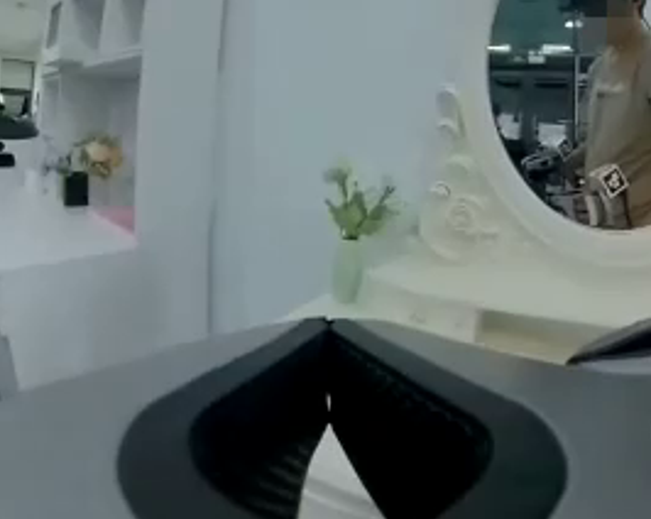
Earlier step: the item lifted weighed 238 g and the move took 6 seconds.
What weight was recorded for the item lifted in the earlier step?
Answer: The item lifted was recorded as weighing 238 g.
Let me know the depth of the vase at <348, 258>. Report lengths in millimetres. Tell me briefly.
Answer: It's 711 mm away.
How far does the camera sit from the surface at <255, 57>? Report lengths in millimetres. Tell me briefly.
Answer: I'd estimate 905 mm.
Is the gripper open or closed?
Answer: The gripper looks closed, with its finger tips meeting.
What distance separates the surface at <488, 268> from the vase at <348, 258>? Report lengths in millimetres. Tell me briefly.
Answer: roughly 258 mm
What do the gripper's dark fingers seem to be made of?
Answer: Black plastic or rubber
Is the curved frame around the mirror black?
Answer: No, the frame is white.
